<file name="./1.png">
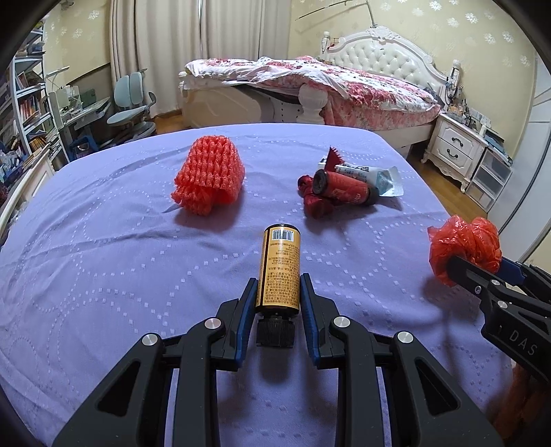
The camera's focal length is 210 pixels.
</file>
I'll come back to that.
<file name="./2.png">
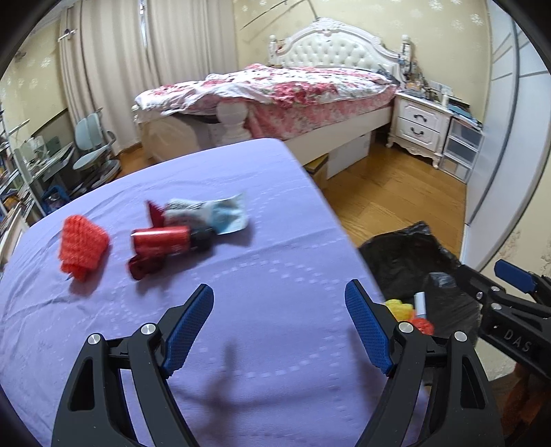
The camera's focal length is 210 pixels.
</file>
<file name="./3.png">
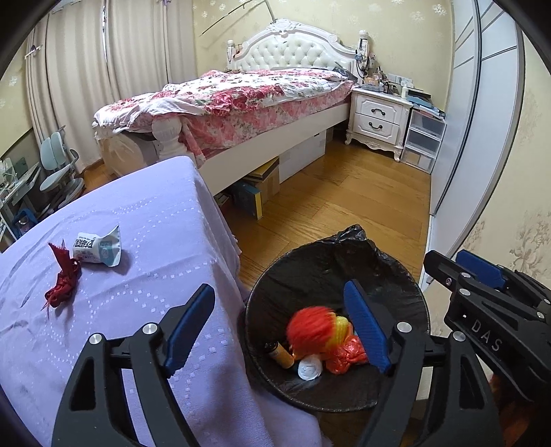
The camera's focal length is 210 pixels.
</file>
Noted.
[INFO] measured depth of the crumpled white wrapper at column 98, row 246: 15.4 centimeters
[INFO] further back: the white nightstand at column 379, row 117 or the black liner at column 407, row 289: the white nightstand
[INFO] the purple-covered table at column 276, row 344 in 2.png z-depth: 12.1 centimeters
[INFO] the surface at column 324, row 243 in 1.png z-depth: 17.0 centimeters
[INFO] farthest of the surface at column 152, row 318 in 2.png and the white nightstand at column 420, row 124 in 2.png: the white nightstand at column 420, row 124 in 2.png
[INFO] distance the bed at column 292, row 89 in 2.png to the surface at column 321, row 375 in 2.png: 82.8 centimeters
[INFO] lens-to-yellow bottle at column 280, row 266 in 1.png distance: 11.0 centimeters
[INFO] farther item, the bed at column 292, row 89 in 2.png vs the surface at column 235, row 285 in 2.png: the bed at column 292, row 89 in 2.png
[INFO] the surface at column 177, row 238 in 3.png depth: 18.7 centimeters
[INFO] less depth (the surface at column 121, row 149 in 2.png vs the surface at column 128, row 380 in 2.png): the surface at column 128, row 380 in 2.png
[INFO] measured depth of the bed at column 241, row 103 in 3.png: 68.0 centimeters
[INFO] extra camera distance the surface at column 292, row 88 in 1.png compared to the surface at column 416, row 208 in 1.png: 35.5 centimeters
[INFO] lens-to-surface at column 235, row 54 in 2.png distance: 231.4 centimeters
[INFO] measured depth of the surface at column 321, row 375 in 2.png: 10.3 centimeters
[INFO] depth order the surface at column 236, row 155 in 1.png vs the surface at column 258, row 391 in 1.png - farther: the surface at column 236, row 155 in 1.png
